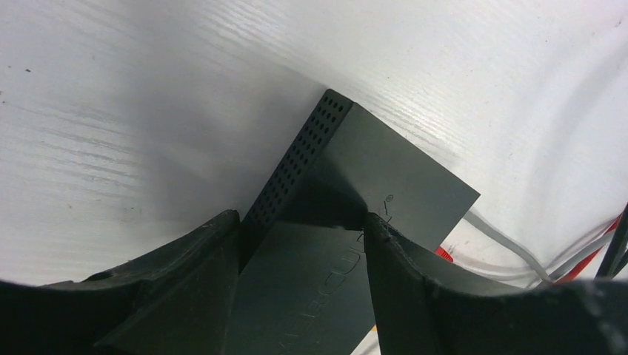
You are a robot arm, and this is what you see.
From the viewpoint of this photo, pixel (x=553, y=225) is 25.8 cm away.
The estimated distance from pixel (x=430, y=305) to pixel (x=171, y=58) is 11.0 cm.
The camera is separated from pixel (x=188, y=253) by 9.2 cm.
